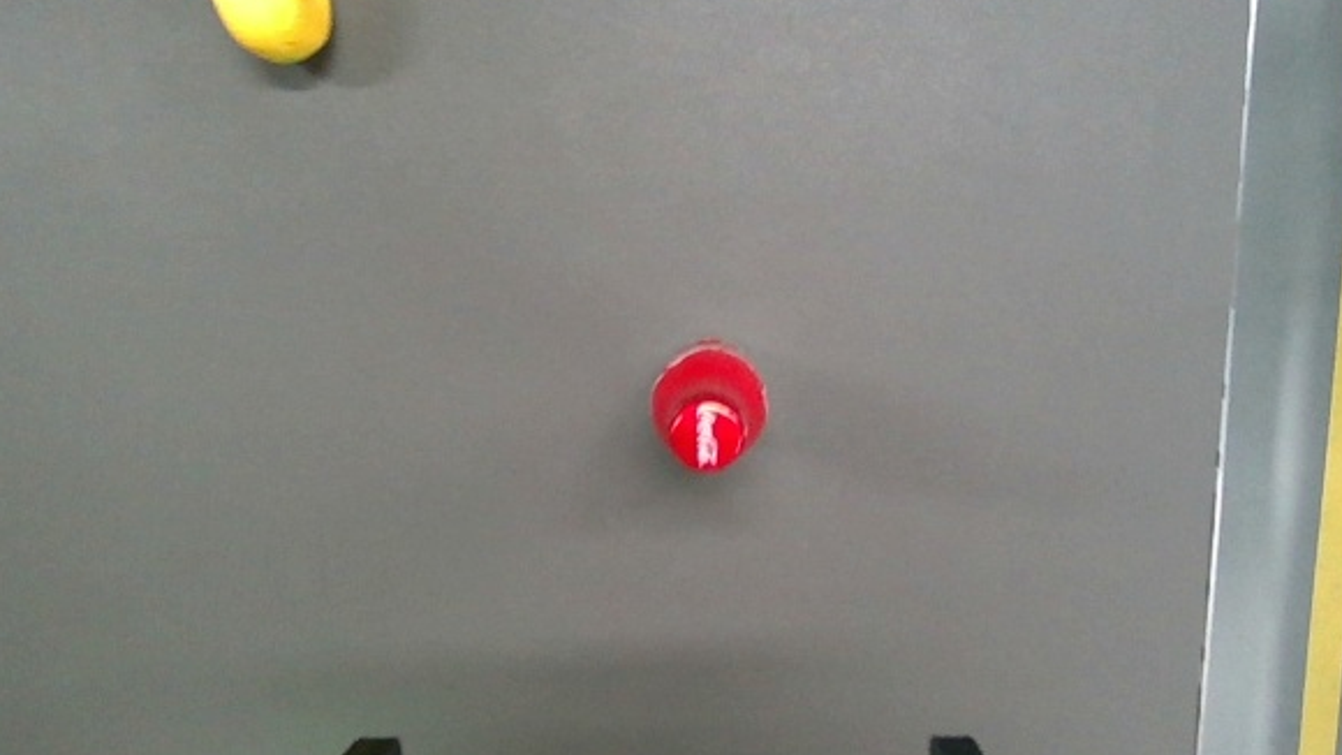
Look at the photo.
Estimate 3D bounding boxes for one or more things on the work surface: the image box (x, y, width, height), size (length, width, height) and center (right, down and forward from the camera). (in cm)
1. red bottle: [652, 340, 116, 132]; [4.5, 3.9, 18.8]; [1.9, 0.6, 41.1] cm

